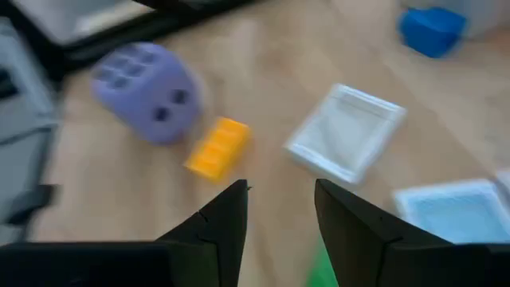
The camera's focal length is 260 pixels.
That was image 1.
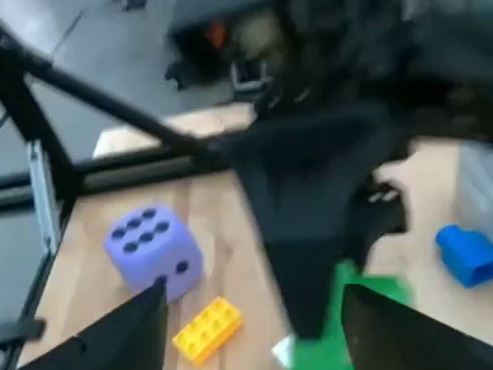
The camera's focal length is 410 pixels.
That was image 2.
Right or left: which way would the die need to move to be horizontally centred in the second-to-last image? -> right
